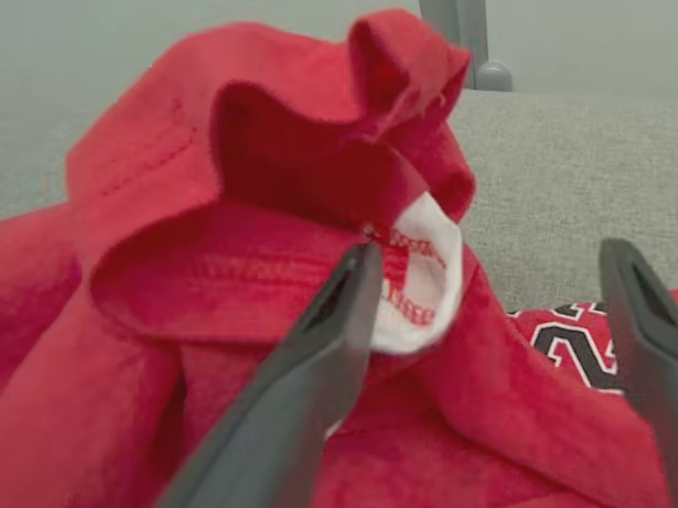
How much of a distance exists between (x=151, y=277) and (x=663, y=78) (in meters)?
0.550

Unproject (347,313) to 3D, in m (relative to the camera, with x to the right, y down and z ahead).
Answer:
(0.002, 0.010, 0.092)

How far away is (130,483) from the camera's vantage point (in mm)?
111

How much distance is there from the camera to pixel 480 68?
576mm

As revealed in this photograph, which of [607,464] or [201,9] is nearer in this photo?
[607,464]

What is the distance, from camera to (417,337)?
0.349 feet

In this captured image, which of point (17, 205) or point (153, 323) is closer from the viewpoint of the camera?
point (153, 323)

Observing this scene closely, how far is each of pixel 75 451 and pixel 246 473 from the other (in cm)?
5.2

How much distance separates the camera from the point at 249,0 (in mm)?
666

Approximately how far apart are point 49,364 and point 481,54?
551 mm

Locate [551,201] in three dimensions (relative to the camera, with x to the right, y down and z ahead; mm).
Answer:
(85, -21, 206)

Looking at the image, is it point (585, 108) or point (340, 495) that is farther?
point (585, 108)

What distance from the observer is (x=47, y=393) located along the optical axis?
0.112 meters

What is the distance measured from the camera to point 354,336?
9.2 centimetres

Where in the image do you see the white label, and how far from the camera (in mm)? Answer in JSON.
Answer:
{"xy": [426, 283], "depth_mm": 111}

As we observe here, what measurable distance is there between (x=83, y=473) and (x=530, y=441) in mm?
85

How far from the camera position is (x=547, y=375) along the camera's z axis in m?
0.122

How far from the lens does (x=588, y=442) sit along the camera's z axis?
0.366 ft
